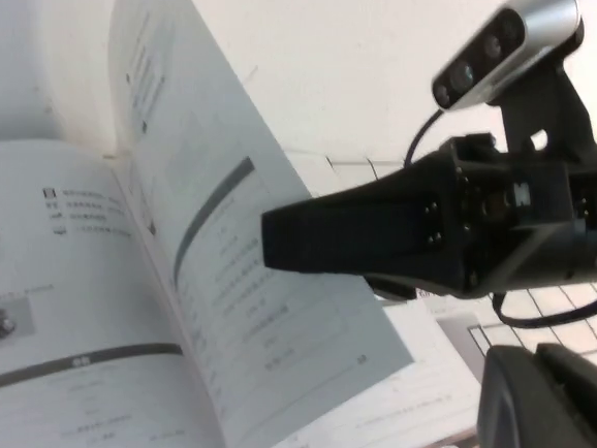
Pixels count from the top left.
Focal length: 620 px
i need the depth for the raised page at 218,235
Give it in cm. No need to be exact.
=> Approximately 30 cm.
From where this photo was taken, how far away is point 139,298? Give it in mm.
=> Approximately 415 mm.
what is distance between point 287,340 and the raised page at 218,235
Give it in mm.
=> Approximately 65 mm.
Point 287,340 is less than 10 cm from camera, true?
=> No.
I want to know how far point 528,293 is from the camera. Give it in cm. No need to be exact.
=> Approximately 61 cm.
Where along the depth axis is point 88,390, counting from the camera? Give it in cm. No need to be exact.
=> Approximately 35 cm.
